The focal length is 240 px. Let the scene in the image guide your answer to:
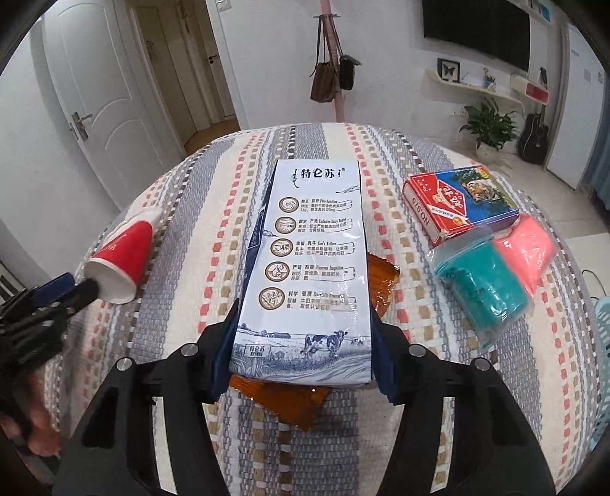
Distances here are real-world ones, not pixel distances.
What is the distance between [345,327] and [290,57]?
1.655 metres

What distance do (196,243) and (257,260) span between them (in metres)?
0.110

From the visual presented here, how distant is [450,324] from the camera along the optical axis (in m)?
0.117

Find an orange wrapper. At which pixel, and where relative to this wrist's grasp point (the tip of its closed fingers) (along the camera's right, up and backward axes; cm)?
(290,404), offset (-0.9, -4.3, 2.9)

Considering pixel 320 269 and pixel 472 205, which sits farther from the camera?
pixel 472 205

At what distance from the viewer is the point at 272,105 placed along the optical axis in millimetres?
1433

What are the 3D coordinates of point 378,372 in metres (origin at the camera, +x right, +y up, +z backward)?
(0.027, -0.045, -0.074)

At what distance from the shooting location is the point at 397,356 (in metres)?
0.070

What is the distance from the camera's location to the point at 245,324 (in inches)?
3.30

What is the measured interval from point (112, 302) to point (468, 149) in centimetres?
223.5

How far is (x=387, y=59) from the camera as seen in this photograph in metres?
1.107

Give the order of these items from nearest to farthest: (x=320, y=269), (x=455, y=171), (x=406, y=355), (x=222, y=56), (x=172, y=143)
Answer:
1. (x=406, y=355)
2. (x=320, y=269)
3. (x=455, y=171)
4. (x=222, y=56)
5. (x=172, y=143)

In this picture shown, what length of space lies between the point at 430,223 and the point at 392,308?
0.067m

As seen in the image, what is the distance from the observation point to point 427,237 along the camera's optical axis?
0.155 meters

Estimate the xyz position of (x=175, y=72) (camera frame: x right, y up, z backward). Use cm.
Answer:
(-168.6, 228.6, -206.4)

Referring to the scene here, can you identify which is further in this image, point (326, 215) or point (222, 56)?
point (222, 56)

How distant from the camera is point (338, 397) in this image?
10.5 centimetres

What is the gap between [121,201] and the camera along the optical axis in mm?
1199
